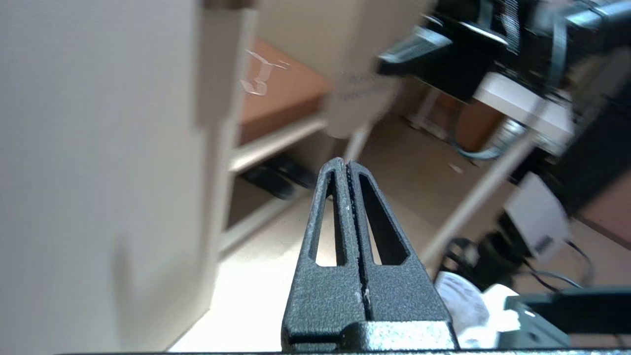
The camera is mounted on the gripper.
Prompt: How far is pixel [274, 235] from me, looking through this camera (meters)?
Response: 1.221m

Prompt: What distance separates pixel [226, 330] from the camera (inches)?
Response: 37.0in

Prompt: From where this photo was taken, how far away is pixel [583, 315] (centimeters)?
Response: 26.1cm

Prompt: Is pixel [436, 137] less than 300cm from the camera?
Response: yes

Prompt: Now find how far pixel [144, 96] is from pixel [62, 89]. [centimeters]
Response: 8.5cm

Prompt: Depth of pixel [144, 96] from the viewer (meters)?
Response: 0.368m

